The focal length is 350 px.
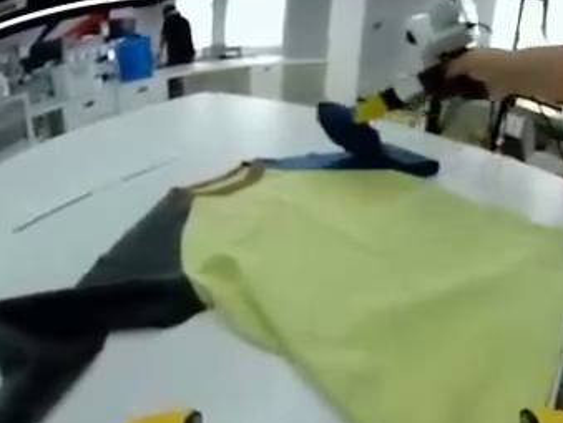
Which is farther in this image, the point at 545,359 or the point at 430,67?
the point at 430,67

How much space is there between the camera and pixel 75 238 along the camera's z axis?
35.4 centimetres

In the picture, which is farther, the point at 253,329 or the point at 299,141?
the point at 299,141

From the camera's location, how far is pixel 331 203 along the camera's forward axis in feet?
1.258

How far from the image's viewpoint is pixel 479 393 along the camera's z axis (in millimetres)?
160

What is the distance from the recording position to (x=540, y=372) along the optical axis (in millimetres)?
165

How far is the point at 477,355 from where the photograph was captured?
0.610 ft

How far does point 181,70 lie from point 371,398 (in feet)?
10.151

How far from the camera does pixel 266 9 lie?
4898 millimetres

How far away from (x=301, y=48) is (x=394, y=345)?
4.485 metres

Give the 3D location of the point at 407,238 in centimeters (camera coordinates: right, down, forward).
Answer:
(12.0, 2.4, 32.0)

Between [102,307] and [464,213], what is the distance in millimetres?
372

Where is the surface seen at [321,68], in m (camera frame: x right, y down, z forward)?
(0.402, -1.728, 3.997)

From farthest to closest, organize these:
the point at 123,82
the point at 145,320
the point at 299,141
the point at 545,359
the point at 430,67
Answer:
the point at 123,82 → the point at 299,141 → the point at 430,67 → the point at 145,320 → the point at 545,359

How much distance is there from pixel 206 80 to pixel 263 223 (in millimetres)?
3252

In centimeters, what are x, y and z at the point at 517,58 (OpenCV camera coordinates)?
(24.1, -18.1, 29.7)

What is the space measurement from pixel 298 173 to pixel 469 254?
24.5 cm

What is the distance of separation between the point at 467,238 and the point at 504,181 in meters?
0.226

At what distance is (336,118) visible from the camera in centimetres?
43.1

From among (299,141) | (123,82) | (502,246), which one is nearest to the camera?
(502,246)

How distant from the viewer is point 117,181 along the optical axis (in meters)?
0.489

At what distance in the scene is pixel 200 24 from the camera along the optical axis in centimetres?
561.8
